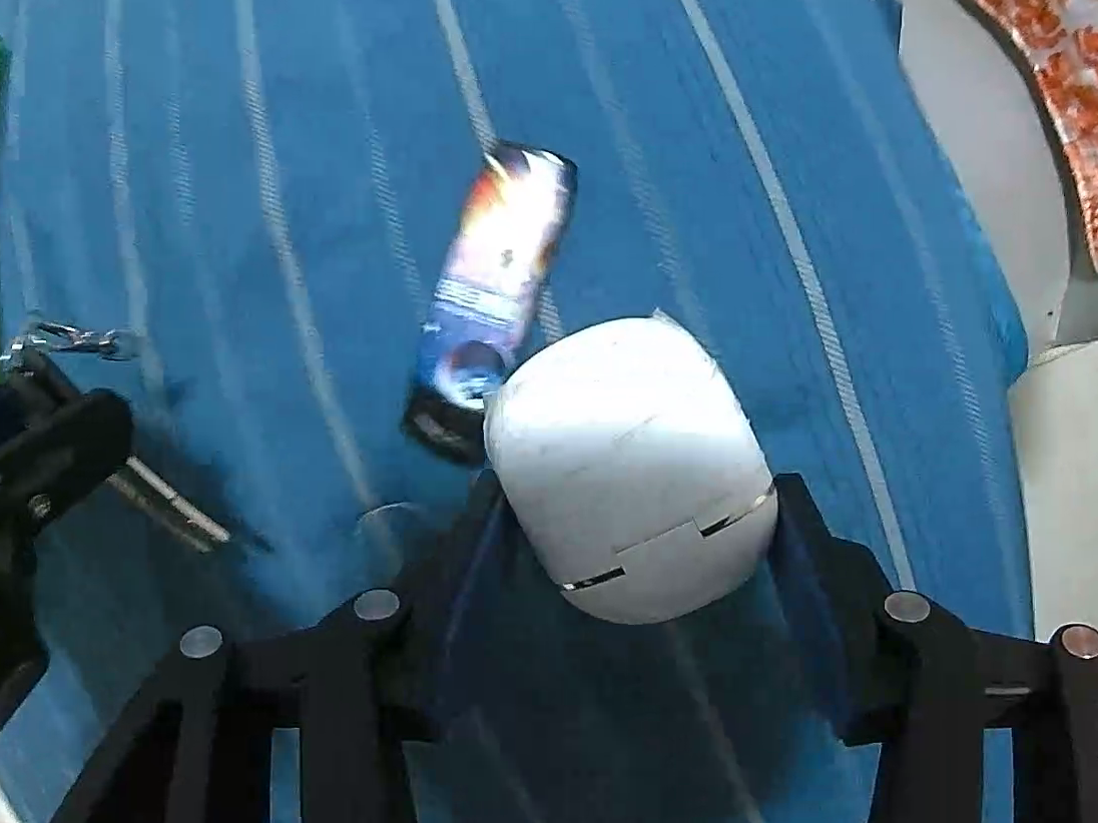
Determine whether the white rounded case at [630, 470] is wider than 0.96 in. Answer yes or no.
yes
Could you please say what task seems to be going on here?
A gripper seems to be picking up or putting down a white rounded case.
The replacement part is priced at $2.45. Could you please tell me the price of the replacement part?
$2.45
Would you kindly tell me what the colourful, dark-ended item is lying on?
A blue striped cloth.
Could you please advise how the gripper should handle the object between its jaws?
Hold it gently but firmly on both sides so its smooth, rounded surface doesn't slip.
